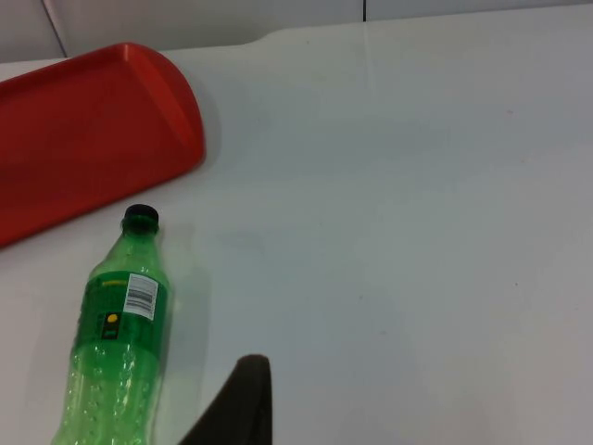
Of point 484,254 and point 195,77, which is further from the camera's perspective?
point 195,77

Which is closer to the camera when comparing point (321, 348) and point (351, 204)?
point (321, 348)

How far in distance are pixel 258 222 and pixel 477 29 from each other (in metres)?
0.394

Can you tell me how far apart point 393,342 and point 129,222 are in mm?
239

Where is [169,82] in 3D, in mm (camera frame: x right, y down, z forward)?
(-139, -173, 626)

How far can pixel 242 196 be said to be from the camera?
1.793 feet

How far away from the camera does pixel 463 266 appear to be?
1.557 ft

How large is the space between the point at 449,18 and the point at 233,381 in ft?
2.356

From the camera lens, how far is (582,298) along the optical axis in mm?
447

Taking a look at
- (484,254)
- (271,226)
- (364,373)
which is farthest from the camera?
(271,226)

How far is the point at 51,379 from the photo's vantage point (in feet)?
1.433

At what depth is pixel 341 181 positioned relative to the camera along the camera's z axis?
0.549m

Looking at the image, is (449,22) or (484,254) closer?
(484,254)

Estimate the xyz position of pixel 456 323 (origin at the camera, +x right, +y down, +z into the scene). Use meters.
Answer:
(0.125, 0.066, 0.441)

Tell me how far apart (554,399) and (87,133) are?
516 mm

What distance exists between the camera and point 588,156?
0.545 meters

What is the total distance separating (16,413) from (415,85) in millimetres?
503

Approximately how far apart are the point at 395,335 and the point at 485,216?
15.0cm

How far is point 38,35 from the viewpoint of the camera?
2.415 feet

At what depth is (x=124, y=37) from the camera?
2.433 ft

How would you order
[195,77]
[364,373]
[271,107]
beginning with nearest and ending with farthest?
1. [364,373]
2. [271,107]
3. [195,77]

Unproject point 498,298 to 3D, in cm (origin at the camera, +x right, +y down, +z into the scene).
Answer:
(16.1, 4.8, 45.2)

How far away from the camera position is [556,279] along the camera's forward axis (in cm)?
46.0
